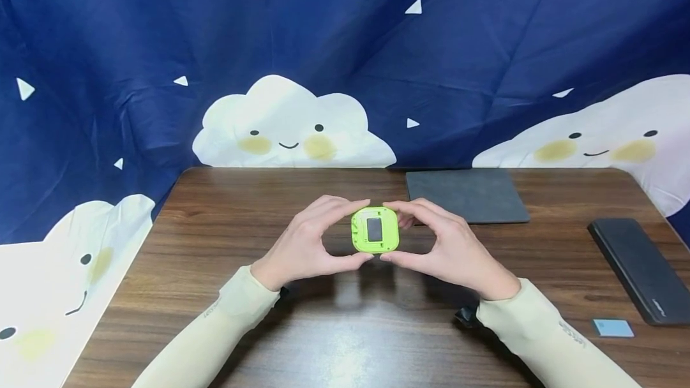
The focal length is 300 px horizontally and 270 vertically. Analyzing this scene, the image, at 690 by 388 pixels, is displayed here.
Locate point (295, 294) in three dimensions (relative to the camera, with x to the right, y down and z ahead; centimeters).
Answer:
(-8.8, 19.8, 52.9)

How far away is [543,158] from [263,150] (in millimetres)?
620

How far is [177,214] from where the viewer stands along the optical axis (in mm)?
670

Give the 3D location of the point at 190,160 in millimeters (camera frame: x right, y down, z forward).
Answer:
(-385, -92, 747)

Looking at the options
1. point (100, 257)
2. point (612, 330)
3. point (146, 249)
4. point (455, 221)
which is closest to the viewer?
point (455, 221)

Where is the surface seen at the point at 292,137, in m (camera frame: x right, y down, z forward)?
(-0.116, -0.138, 0.675)

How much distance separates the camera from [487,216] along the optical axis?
59.1 centimetres

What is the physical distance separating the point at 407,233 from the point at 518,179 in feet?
1.250

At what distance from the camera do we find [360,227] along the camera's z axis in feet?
1.333

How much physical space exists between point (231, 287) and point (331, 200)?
18.4cm

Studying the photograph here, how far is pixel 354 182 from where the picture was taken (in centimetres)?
71.4

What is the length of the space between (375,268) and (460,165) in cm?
33.8

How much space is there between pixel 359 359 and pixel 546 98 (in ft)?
1.732

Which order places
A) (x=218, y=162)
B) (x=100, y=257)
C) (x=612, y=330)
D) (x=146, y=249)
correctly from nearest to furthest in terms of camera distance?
(x=612, y=330) → (x=100, y=257) → (x=146, y=249) → (x=218, y=162)

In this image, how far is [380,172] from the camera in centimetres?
73.3

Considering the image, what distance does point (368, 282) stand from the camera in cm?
53.0

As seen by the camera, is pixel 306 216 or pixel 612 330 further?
pixel 612 330

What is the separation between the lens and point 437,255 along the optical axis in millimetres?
373

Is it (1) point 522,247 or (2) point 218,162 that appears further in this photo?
(2) point 218,162

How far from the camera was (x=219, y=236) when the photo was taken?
0.618 m

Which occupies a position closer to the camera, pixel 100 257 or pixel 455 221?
pixel 455 221

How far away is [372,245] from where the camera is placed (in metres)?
0.401

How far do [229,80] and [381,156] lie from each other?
0.338 metres
